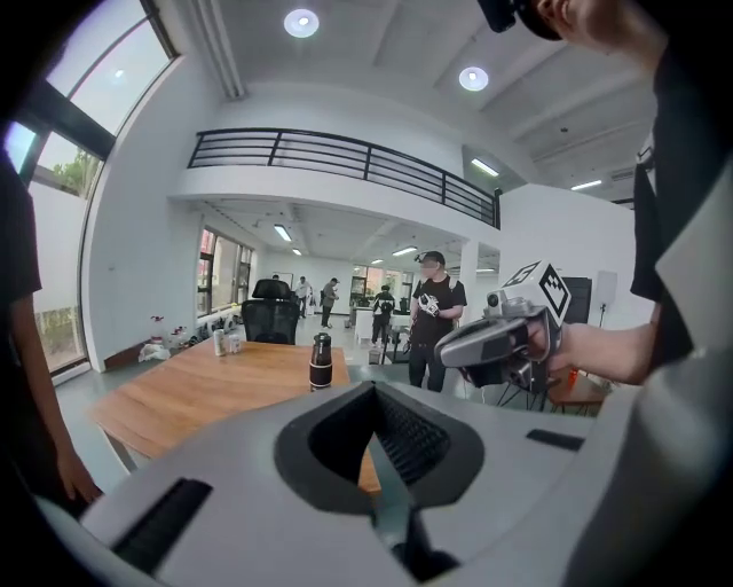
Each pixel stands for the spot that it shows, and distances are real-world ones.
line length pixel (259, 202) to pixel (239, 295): 4.01 meters
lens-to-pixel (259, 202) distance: 2.80 meters
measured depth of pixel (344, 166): 2.42 meters
